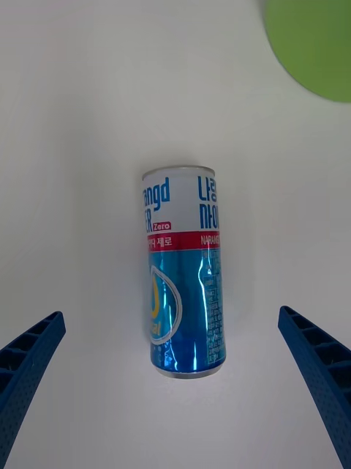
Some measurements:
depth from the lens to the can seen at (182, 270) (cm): 17.8
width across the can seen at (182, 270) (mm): 48
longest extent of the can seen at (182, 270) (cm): 13.2
